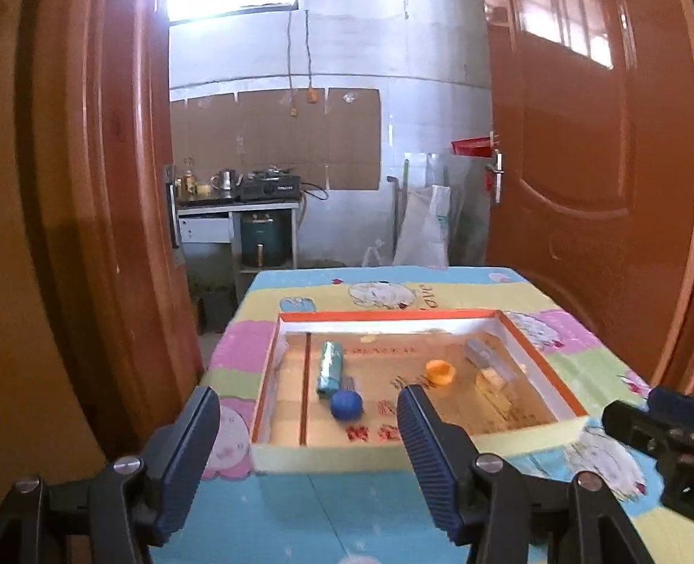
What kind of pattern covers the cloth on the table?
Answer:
Colourful cartoon print
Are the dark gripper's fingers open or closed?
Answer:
Open
Estimate how far from the lens the spot at pixel (378, 46) is. Give it in centimeters.
Answer:
196.7 cm
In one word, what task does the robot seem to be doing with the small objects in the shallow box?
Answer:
Sorting
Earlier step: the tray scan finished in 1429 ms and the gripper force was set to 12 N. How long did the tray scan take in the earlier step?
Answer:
The tray scan took 1429 ms.
